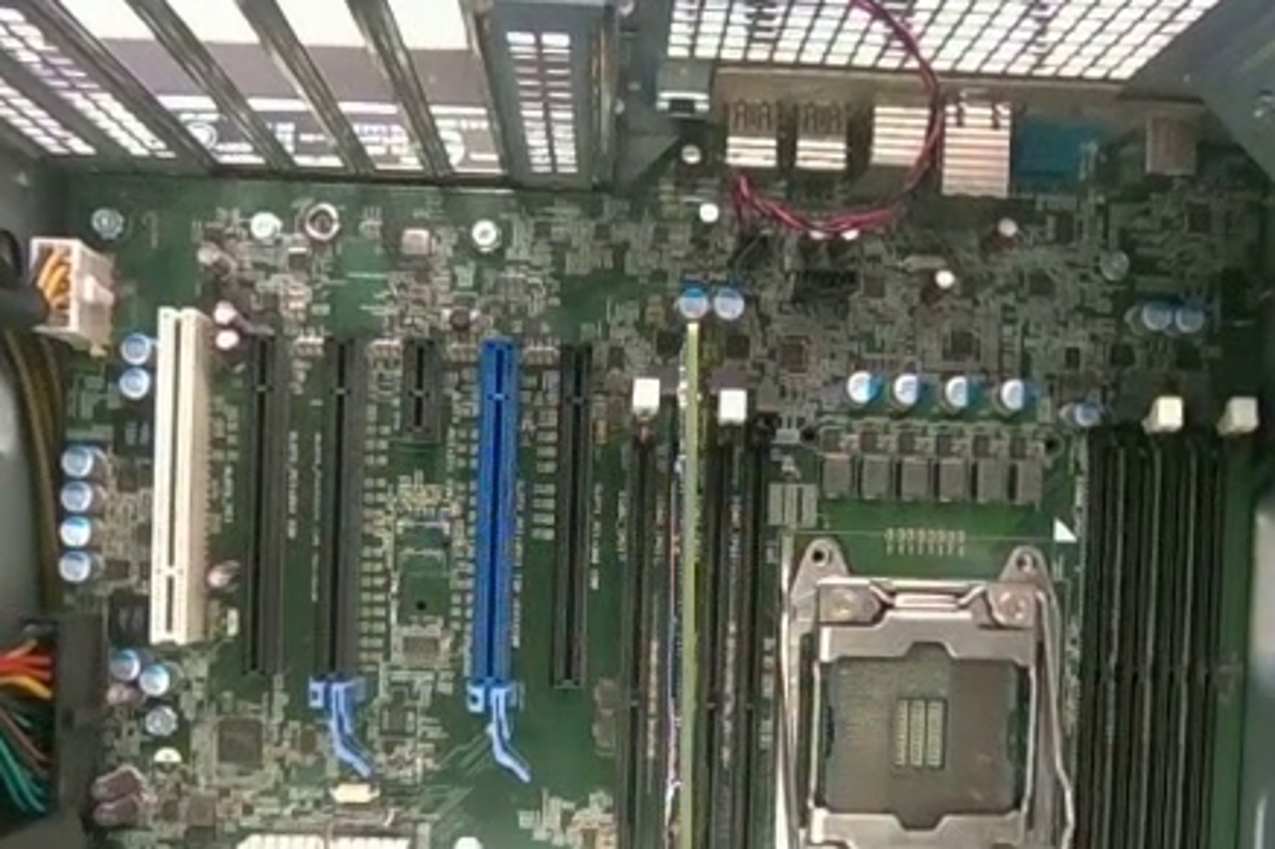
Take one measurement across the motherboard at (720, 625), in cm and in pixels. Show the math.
Actual size ≈ 30.7 cm
Endpoints: (112, 637), (1235, 615)
Size in pixels = √((1235 - 112)² + (637 - 615)²) = 1123 px
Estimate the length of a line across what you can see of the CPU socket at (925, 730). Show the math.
Actual size ≈ 7.8 cm
Endpoints: (777, 730), (1060, 730)
Size in pixels = 1060 - 777 = 283 px
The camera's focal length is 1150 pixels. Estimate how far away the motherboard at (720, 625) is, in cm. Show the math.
Depth = focal length × actual size / size in pixels = 1150 × 30.7 / 1123 = 31.4 cm
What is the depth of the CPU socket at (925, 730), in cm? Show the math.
Depth = focal length × actual size / size in pixels = 1150 × 7.8 / 283 = 31.7 cm
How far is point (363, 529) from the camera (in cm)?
31.1
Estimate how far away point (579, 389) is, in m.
0.309
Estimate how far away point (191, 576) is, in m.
0.298
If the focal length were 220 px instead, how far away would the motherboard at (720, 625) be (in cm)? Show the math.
Depth = focal length × actual size / size in pixels = 220 × 30.7 / 1123 = 6.0 cm
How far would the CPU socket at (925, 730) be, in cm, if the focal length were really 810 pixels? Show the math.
Depth = focal length × actual size / size in pixels = 810 × 7.8 / 283 = 22.3 cm
